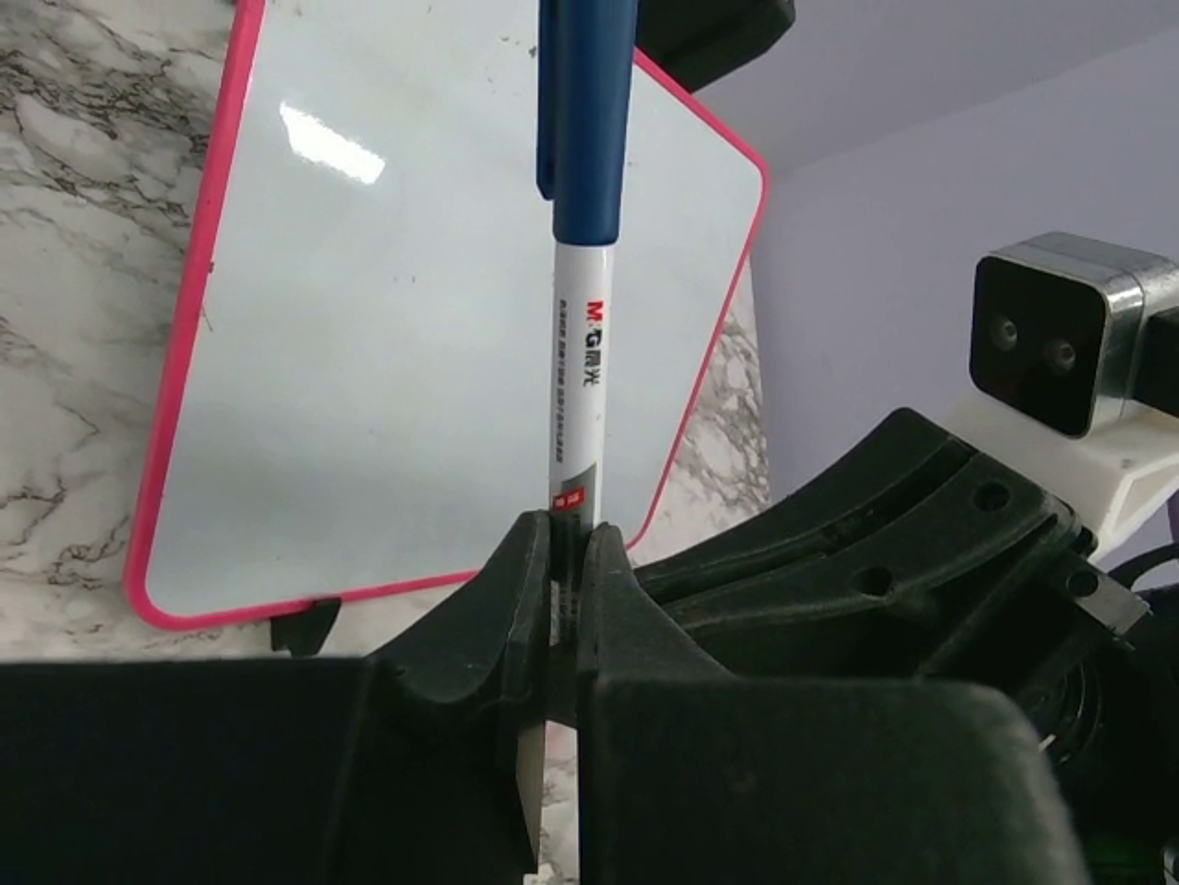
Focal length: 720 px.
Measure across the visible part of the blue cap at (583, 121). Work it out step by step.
Physical size: about 1.4 cm
Opposite edges: (539, 121), (625, 122)
Size in pixels = sqrt((625 - 539)^2 + (122 - 121)^2) = 86 px
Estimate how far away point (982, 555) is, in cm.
15.3
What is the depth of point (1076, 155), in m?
0.745
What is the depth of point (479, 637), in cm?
8.7
